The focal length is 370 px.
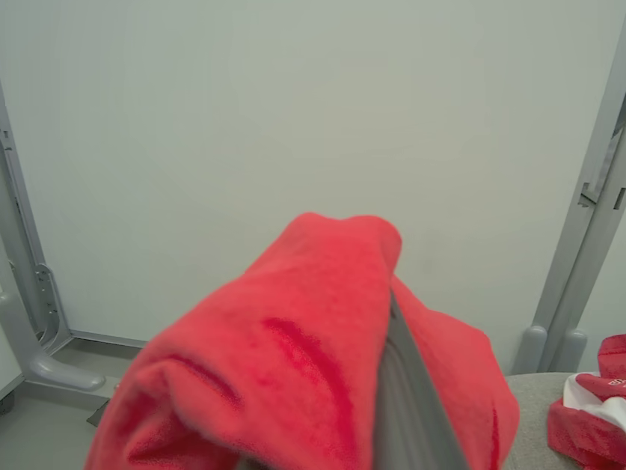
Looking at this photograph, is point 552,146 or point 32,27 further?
point 32,27

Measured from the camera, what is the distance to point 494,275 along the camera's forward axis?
59.7 cm

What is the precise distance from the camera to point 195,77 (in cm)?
56.1

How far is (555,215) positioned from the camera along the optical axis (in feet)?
1.784

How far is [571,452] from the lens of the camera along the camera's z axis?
0.272 m

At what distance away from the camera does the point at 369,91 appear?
52.5 centimetres

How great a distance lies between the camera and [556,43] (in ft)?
1.498

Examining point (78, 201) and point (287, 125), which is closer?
point (287, 125)

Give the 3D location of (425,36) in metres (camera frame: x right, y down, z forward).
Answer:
(0.152, -0.270, 0.481)

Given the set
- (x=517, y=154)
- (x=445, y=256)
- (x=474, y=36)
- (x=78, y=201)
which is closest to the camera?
(x=474, y=36)

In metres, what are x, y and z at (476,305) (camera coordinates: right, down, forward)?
(0.288, 0.125, 0.624)

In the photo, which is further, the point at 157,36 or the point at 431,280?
the point at 431,280

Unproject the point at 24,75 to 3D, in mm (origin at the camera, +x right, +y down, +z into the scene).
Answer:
(-469, -260, 607)

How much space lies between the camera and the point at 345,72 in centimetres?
51.9

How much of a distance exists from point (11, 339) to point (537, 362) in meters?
0.935

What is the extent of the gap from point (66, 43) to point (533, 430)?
79.0 centimetres

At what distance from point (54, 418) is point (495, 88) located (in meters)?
0.959

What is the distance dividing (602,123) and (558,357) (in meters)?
0.401

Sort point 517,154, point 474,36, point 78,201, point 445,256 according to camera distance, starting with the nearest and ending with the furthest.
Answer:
point 474,36 < point 517,154 < point 445,256 < point 78,201

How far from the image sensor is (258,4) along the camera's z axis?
50.0cm

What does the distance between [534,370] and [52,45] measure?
967 mm

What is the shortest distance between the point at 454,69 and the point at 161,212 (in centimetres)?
53.5

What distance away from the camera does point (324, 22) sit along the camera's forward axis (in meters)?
0.495
